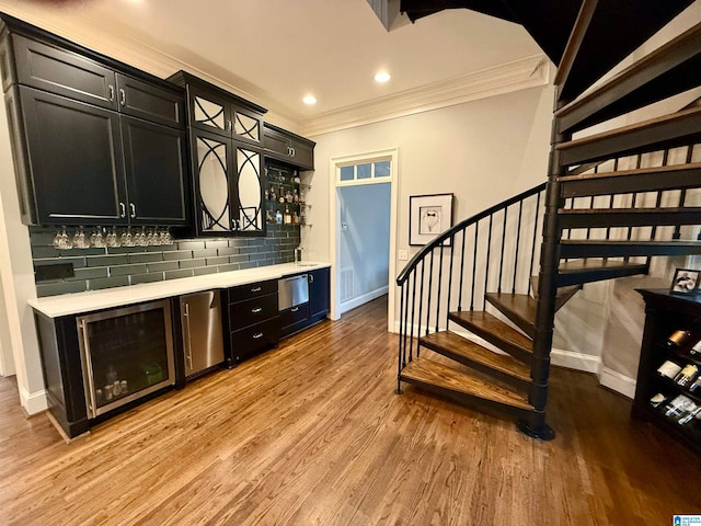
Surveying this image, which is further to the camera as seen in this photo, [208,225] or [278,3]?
[208,225]

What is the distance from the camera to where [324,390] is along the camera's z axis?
259cm

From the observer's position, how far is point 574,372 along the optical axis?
2.91 m

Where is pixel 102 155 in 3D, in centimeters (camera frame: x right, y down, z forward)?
(-192, -83, 223)

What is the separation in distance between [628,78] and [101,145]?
327cm

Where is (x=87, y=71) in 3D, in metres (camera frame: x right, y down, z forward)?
(-1.94, -1.41, 2.12)

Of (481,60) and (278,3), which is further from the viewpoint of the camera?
(481,60)

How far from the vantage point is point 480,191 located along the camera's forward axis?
325 centimetres

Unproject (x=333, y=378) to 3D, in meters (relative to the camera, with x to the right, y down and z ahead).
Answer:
(-0.16, 1.12, 2.79)

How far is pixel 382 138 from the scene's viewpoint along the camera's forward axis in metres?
3.78

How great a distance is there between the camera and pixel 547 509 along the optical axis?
1496 millimetres

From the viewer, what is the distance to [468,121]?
3.25 metres

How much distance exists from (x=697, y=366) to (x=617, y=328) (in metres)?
0.70

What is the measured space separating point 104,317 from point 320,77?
296 centimetres

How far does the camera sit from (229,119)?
10.1 ft

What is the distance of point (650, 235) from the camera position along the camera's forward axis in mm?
2535

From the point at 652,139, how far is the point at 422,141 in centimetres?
246

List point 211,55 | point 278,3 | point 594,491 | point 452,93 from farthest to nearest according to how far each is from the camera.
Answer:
1. point 452,93
2. point 211,55
3. point 278,3
4. point 594,491

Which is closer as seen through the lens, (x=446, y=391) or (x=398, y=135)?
(x=446, y=391)

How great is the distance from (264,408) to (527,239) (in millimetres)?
3019

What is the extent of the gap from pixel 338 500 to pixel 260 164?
3.34 m

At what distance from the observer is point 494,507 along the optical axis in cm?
151

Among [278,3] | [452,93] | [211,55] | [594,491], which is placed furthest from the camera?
[452,93]
